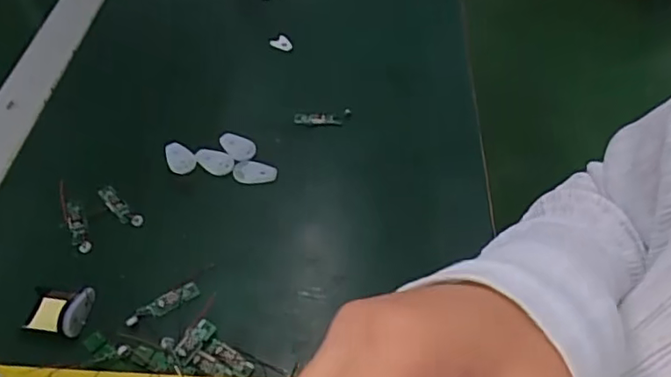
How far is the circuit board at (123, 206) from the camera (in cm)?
46.0
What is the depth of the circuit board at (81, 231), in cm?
44.6
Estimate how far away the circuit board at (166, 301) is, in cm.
40.3
